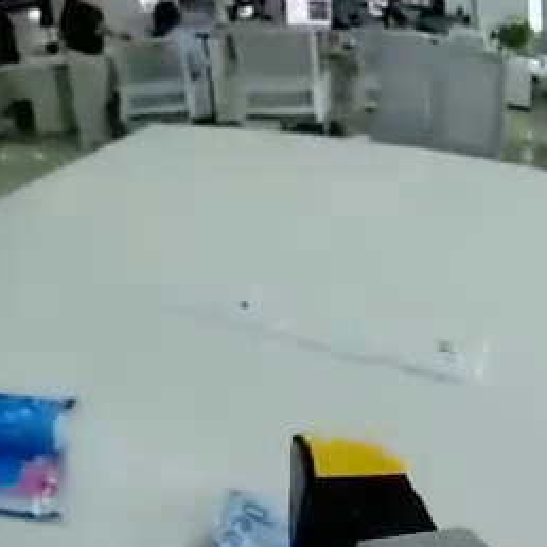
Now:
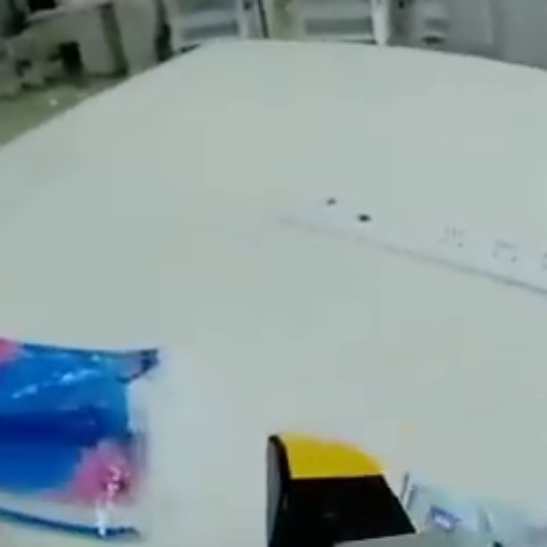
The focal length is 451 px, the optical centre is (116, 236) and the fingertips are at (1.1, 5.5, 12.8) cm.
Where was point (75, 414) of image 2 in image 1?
[19, 439]
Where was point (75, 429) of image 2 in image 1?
[18, 448]
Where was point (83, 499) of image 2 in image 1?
[25, 494]
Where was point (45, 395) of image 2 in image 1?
out of view
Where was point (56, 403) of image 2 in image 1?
[6, 434]
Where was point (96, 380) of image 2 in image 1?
[34, 417]
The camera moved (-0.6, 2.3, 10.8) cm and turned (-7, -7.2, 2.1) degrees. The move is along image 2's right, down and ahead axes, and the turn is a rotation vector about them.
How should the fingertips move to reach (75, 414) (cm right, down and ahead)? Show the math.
Match in image 1: (19, 439)
Lens distortion: too large to triangulate
Estimated depth ≈ 19.1 cm
Right of the camera ≈ -1.9 cm
Down from the camera ≈ 8.0 cm
Offset = (right, down, depth) − fingertips = (-1.9, 8.0, 19.1) − (1.1, 5.5, 12.8) = (-3.0, 2.5, 6.3) cm
Would closing now pinch that exact spot? no
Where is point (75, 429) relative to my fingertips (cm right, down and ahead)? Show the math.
Match in image 1: (18, 448)
Lens distortion: too large to triangulate
Estimated depth ≈ 19.0 cm
Right of the camera ≈ -1.9 cm
Down from the camera ≈ 8.7 cm
Offset = (right, down, depth) − fingertips = (-1.9, 8.7, 19.0) − (1.1, 5.5, 12.8) = (-3.0, 3.2, 6.2) cm
Would closing now pinch that exact spot? no
